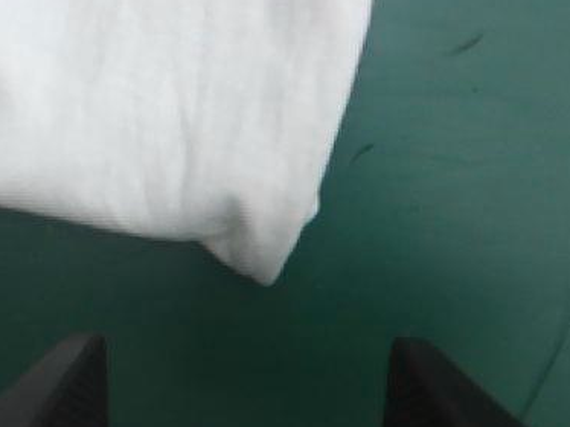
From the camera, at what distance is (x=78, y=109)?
164 mm

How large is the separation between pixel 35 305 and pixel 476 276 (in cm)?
10.1

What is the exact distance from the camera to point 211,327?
0.175 meters

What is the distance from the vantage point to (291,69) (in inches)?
5.93

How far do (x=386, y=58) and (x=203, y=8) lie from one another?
42 millimetres

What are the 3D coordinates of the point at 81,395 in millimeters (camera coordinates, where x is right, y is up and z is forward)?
(-28, -25, 104)

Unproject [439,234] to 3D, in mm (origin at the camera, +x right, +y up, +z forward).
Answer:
(34, -5, 171)

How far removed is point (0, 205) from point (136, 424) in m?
0.060

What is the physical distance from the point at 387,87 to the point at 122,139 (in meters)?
0.060

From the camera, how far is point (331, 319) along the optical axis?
17.3cm

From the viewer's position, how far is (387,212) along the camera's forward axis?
17.1 centimetres

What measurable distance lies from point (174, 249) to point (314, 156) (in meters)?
0.045

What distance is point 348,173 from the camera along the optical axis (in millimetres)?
171

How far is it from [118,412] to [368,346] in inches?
2.38

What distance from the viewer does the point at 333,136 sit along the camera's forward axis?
149 millimetres

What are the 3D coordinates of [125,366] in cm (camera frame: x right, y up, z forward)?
(-3.7, -3.6, 17.6)

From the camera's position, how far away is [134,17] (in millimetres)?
162

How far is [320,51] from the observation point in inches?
5.81
